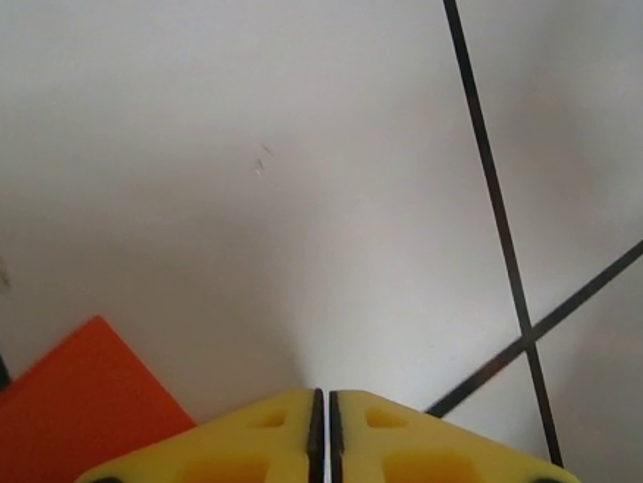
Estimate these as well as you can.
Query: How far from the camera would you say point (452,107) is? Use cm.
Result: It's roughly 11.8 cm from the lens.
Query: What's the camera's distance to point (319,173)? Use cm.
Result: It's 9.9 cm away.
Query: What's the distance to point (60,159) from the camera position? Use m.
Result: About 0.075 m from the camera.
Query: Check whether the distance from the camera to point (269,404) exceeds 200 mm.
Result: No.
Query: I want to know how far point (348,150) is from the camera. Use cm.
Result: The camera is 10.3 cm from point (348,150).
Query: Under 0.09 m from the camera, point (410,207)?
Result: No.
